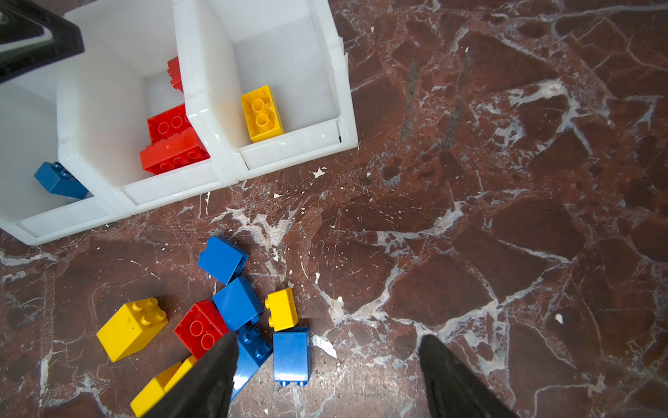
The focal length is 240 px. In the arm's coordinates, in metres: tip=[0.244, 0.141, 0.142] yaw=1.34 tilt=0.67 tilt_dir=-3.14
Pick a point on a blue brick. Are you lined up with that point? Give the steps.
Blue brick: pixel (292, 356)
Where the gripper would land if lowered vertically: (349, 292)
Gap right in the picture ≈ -0.050 m
Gap up in the picture ≈ -0.050 m
Picture right, in the arm's axes = (cos(yaw), sin(yaw)) = (cos(1.34), sin(1.34)) = (0.229, 0.973)
Picture up, in the arm's axes = (-sin(yaw), cos(yaw)) = (-0.973, 0.229)
Move = gap right × picture right + gap up × picture up = -0.050 × (0.229, 0.973) + (-0.050) × (-0.973, 0.229) = (0.037, -0.060) m
New position = tip + move = (0.244, 0.141) + (0.037, -0.060) = (0.281, 0.081) m
Distance to move = √(0.037² + (-0.060)²) = 0.070 m
Lined up (within 0.02 m)? 0.070 ≥ 0.02, so no
